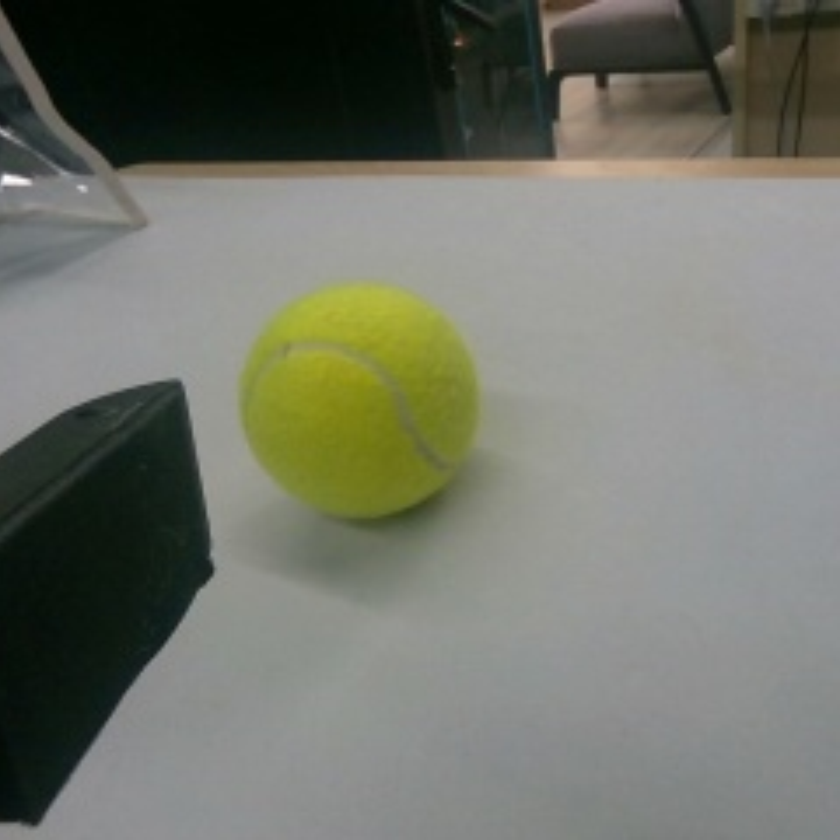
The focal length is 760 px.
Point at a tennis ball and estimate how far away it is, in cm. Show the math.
Pixel: (358, 376)
Edges: (243, 400), (477, 400)
Size in pixels = 477 - 243 = 234 px
True size ~ 6.2 cm
Depth = focal length * true size / size in pixels = 760 * 6.2 / 234 = 20.1 cm
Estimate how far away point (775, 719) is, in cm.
15.5
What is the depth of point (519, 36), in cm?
189.8
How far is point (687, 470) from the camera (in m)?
0.225
